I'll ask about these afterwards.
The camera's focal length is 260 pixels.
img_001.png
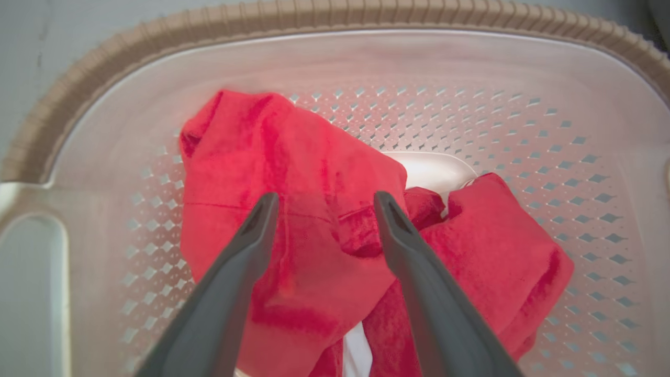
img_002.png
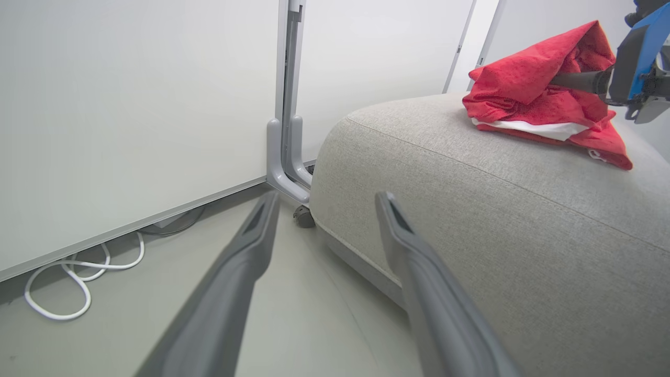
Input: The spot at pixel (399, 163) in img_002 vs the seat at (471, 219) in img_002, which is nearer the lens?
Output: The seat at (471, 219) in img_002.
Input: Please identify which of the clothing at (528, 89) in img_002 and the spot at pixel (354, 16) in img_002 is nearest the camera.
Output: The clothing at (528, 89) in img_002.
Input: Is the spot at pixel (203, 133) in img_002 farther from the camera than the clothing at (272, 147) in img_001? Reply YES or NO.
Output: YES.
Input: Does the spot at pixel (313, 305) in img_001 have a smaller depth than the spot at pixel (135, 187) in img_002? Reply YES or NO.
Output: YES.
